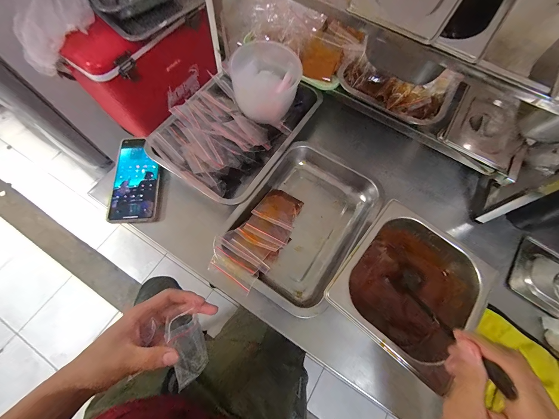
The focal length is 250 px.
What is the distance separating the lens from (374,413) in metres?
1.00

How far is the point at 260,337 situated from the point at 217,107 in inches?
18.08

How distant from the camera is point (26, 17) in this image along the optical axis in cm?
48.1

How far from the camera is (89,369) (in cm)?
27.7

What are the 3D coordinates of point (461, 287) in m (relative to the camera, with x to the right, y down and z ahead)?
(0.236, 0.102, 0.319)

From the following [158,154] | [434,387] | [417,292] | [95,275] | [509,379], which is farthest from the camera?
[95,275]

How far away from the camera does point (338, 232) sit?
421 millimetres

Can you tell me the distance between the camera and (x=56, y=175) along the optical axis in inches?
56.51

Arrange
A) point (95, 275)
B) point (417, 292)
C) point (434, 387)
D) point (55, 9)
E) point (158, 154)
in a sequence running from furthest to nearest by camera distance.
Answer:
point (95, 275)
point (55, 9)
point (158, 154)
point (417, 292)
point (434, 387)

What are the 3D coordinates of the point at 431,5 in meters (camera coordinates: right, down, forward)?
(0.179, -0.241, 0.290)

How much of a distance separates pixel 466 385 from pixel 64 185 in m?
1.94

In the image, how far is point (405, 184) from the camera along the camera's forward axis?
1.928ft

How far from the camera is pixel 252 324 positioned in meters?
0.52

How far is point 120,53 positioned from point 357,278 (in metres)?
0.67

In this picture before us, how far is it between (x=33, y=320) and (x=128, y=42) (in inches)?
49.02

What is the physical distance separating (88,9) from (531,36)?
89.8 centimetres

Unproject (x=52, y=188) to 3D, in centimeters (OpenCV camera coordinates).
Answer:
(-131.9, -12.1, 143.2)

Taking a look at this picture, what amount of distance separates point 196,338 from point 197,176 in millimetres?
236

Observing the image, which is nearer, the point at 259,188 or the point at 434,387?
the point at 434,387

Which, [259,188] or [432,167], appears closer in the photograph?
[259,188]

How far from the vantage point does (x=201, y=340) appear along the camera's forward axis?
340mm

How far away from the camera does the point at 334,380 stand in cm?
101.7

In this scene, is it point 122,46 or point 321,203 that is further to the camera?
point 122,46
